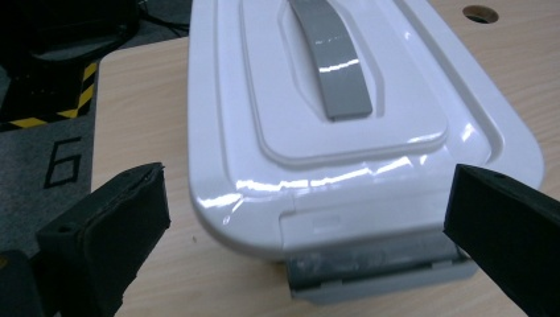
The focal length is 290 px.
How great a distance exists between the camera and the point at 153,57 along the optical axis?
0.384 meters

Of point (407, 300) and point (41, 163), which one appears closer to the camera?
point (407, 300)

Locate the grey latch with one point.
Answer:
[375,268]

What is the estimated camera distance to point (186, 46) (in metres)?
0.395

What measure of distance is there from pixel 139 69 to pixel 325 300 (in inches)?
13.71

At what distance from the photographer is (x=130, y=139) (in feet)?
1.010

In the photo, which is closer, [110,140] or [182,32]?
[110,140]

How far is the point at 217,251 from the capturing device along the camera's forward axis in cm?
24.2

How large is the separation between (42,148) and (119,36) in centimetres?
71.0

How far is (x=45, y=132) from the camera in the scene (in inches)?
43.74

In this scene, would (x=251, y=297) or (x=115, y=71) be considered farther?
(x=115, y=71)

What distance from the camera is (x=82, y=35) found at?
4.679ft

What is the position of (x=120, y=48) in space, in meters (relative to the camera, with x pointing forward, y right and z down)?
(1.419, -0.789, -0.548)

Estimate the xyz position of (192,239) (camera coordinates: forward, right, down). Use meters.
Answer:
(0.246, -0.075, 0.071)

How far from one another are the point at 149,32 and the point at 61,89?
0.526 meters

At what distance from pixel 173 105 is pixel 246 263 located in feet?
0.664

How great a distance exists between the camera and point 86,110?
1173 mm

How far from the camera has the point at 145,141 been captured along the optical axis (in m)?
0.305
